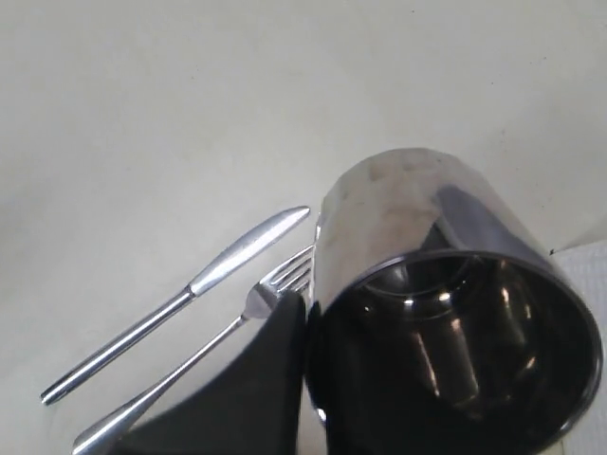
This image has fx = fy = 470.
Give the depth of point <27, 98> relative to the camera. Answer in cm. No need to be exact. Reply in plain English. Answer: From where the picture was taken, point <27, 98> is about 34 centimetres away.
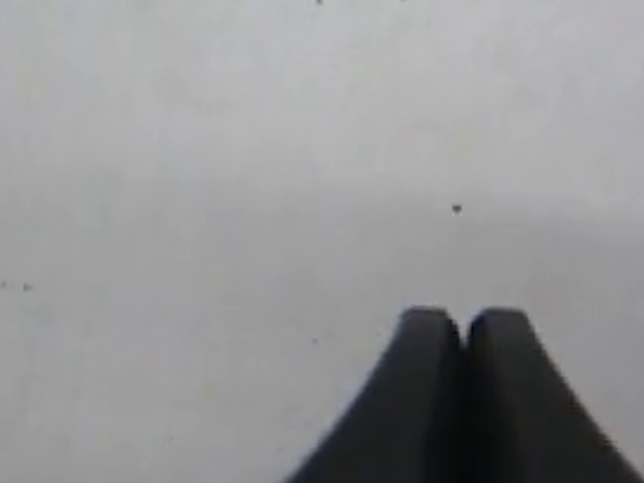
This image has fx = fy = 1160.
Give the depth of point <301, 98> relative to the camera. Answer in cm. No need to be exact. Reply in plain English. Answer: From where the picture was taken, point <301, 98> is about 22 centimetres away.
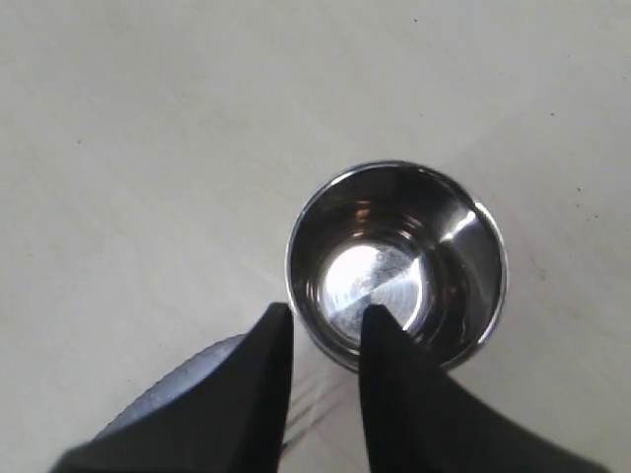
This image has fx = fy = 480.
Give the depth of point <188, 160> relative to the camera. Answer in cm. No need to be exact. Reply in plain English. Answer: From where the picture was taken, point <188, 160> is about 24 centimetres away.
